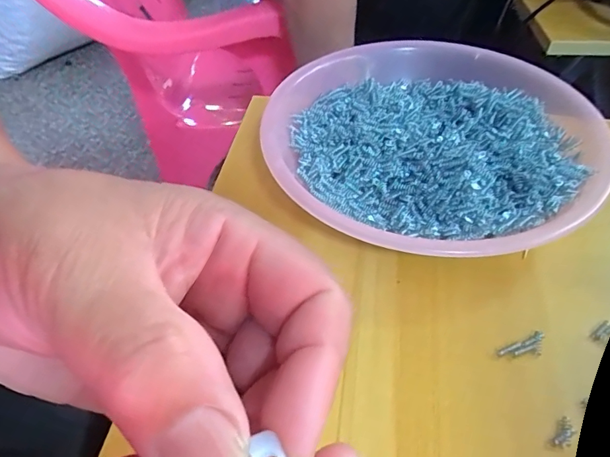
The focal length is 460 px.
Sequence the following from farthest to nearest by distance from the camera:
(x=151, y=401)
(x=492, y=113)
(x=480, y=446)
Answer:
(x=492, y=113) > (x=480, y=446) > (x=151, y=401)

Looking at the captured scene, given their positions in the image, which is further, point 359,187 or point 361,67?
point 361,67

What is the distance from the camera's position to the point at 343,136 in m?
0.281

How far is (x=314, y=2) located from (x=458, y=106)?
224mm

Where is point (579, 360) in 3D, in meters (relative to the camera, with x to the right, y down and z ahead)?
(0.123, 0.059, 0.202)

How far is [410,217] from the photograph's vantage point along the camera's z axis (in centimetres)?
24.3

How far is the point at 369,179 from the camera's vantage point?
10.49 inches

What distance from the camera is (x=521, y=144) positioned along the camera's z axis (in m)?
0.263

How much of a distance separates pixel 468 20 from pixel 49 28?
4.066ft

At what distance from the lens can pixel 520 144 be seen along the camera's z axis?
10.36 inches

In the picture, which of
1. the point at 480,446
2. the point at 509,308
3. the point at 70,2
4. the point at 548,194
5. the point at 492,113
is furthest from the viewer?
the point at 70,2

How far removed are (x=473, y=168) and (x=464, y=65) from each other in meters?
0.102

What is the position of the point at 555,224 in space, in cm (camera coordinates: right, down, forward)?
(11.5, -0.2, 20.8)

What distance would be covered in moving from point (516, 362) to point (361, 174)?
0.128m

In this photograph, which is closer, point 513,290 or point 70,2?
point 513,290

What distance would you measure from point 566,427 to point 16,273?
0.198 metres

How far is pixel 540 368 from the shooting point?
0.654 feet

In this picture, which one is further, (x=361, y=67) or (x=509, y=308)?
(x=361, y=67)

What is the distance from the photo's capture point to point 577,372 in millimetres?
198

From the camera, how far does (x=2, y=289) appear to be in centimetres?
9.8

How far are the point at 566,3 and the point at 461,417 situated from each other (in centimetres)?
46.2

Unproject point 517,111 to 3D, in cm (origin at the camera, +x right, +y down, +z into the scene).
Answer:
(13.1, -7.2, 28.1)

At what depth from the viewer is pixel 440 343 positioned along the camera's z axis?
206 millimetres
